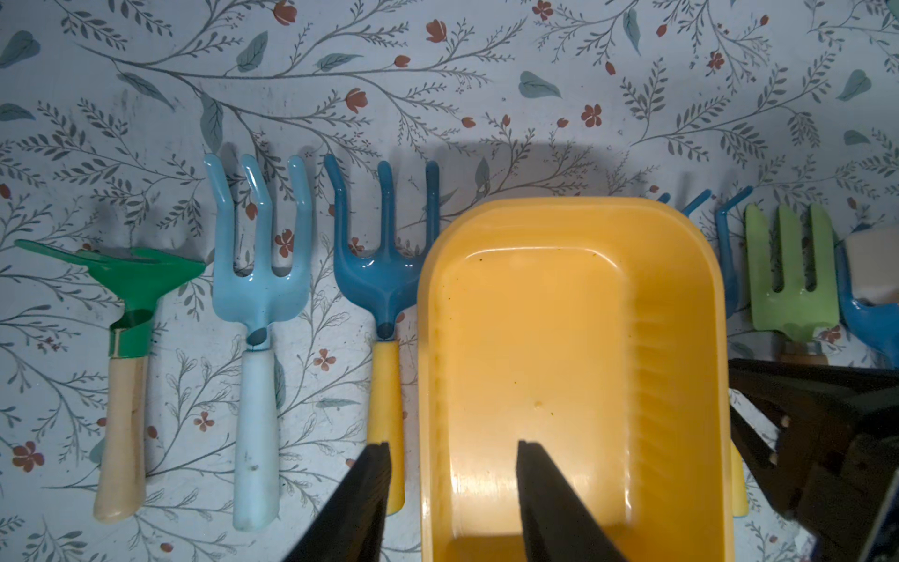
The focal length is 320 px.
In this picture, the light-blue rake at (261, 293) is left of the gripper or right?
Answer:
left
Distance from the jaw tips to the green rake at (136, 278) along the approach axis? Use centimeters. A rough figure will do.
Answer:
12
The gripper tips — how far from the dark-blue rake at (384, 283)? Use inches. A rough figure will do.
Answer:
5
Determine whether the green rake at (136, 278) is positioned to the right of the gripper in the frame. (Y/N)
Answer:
N
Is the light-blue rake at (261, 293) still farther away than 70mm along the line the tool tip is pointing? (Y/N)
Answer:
Y
